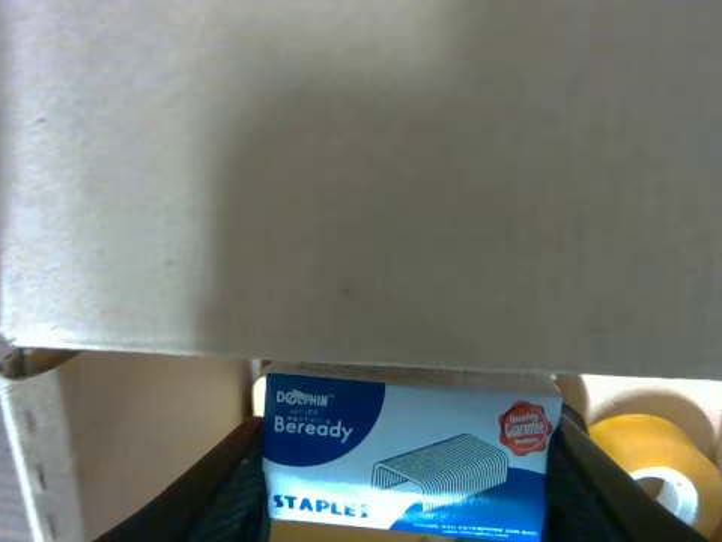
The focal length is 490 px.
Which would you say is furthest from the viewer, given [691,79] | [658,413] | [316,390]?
[658,413]

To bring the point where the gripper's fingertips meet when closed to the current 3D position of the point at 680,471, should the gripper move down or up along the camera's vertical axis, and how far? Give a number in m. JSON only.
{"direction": "down", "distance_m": 0.038}

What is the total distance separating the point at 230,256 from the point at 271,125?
0.77 inches

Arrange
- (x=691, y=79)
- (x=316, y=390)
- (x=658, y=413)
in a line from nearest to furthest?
(x=691, y=79) → (x=316, y=390) → (x=658, y=413)

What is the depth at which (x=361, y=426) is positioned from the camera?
0.084 meters

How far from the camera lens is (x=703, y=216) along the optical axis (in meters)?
0.065

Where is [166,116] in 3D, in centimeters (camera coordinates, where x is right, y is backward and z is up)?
(-2.6, -6.9, 2.1)

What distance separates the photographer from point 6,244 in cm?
7.5

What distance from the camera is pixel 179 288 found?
0.245ft

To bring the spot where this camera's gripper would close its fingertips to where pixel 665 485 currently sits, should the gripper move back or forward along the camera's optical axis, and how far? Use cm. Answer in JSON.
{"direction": "forward", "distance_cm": 7.5}

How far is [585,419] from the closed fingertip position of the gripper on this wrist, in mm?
116

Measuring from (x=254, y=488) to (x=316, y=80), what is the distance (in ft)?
0.221

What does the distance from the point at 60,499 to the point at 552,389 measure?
90 mm

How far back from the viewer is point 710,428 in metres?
0.174

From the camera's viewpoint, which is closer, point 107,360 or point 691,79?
point 691,79

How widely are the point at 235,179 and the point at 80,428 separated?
0.188ft

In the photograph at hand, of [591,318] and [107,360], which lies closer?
[591,318]

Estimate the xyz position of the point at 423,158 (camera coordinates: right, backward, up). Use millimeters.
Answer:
(9, -67, 15)

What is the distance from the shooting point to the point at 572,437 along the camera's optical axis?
0.079 meters

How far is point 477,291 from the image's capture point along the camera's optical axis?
0.233 feet

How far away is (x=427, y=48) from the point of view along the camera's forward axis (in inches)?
2.50

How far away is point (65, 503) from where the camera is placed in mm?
91

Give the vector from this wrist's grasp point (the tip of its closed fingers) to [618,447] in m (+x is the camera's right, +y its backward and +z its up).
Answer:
(0.086, -0.073, -0.030)

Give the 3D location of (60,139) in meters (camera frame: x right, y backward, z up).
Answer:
(-0.041, -0.071, 0.018)

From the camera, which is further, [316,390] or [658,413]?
[658,413]

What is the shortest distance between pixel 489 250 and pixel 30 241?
67 millimetres
